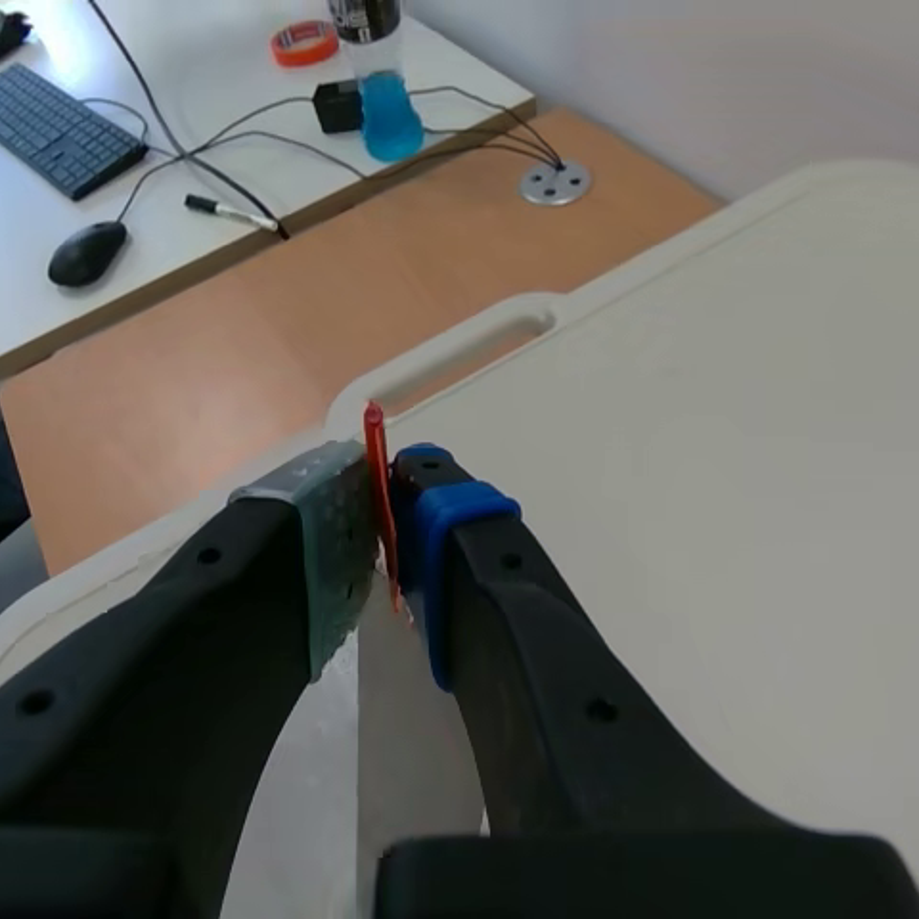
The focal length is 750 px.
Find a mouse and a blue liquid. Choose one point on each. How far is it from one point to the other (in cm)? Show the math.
Mouse: at (85, 257), depth ≈ 79.2 cm
Blue liquid: at (391, 119), depth ≈ 83.0 cm
Offset in the image plane ≈ 36.2 cm
Depth offset = 83.0 − 79.2 = 3.8 cm
Straight-line distance = √(offset in the image plane² + depth offset²) = √(36.2² + 3.8²) = 36.4 cm
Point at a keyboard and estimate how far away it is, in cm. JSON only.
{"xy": [67, 142], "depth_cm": 96.1}
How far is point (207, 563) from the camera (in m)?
0.09
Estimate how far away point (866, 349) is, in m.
0.33
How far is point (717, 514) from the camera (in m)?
0.30
